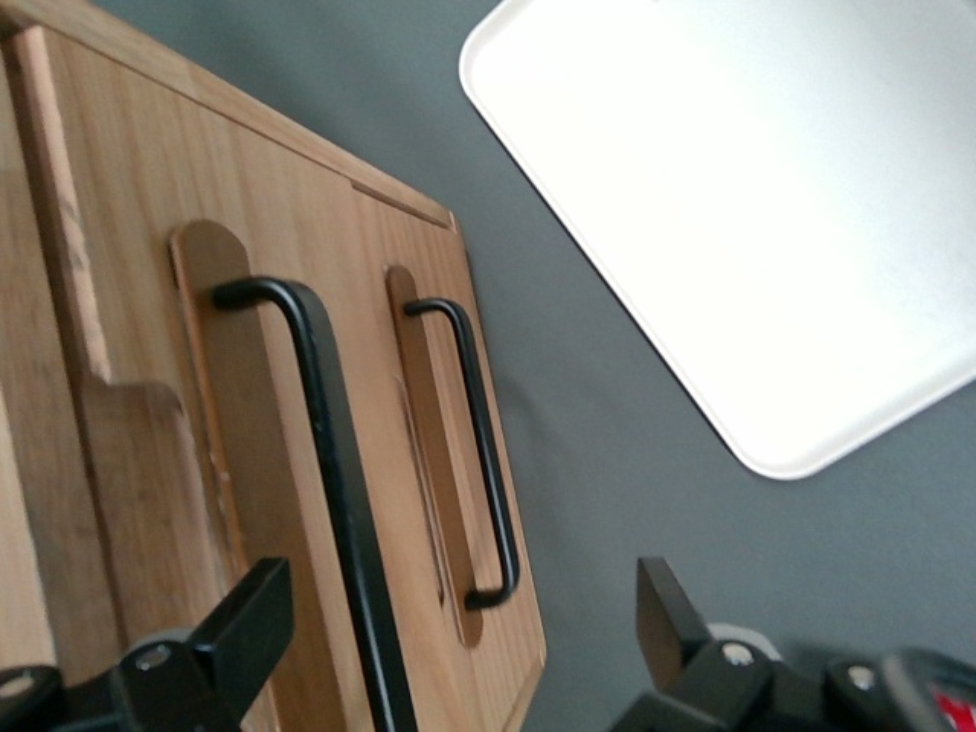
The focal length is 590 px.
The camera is 42.4 cm above the table.
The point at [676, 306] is 0.0 cm above the table.
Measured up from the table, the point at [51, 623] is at 34.2 cm.
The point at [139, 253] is 30.5 cm above the table.
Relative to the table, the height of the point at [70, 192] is 32.1 cm.
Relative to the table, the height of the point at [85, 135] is 31.4 cm.
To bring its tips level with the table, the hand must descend 28.3 cm.
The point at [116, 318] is 31.5 cm above the table.
